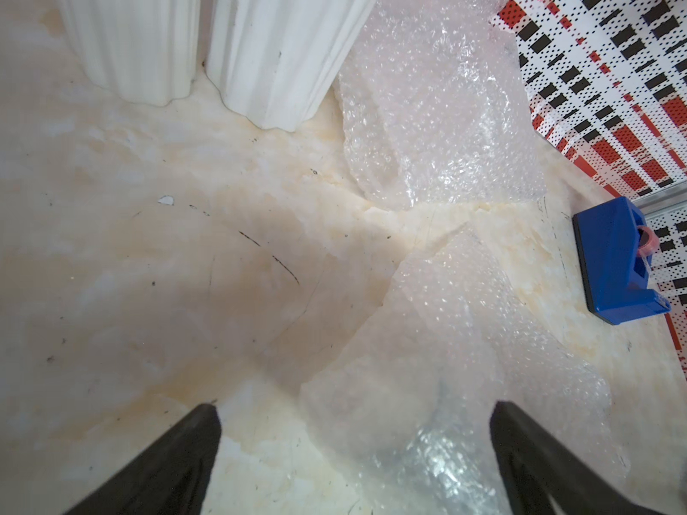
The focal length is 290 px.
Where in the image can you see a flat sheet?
(450,334)

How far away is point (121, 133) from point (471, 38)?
0.260 m

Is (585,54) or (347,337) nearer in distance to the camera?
(347,337)

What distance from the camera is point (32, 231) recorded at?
0.434ft

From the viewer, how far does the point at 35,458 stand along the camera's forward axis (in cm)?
11.4

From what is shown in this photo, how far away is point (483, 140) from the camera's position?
0.249 metres

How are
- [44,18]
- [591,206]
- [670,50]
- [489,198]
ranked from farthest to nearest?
[591,206], [670,50], [489,198], [44,18]

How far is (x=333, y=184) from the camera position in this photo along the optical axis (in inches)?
8.79

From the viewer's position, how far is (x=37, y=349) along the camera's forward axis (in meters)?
0.122

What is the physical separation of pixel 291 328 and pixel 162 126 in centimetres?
13.5

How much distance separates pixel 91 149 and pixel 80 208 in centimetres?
3.1

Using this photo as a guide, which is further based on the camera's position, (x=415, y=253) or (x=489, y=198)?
(x=489, y=198)

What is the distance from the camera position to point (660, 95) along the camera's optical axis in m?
0.443

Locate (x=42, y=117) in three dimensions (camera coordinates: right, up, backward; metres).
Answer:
(-0.148, 0.065, -0.146)

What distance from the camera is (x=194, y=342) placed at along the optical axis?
14.9cm

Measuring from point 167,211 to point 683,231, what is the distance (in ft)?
2.995

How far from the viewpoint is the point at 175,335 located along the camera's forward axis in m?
0.146

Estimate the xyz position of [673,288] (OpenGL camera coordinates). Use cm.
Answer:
(68.7, -6.0, -57.5)
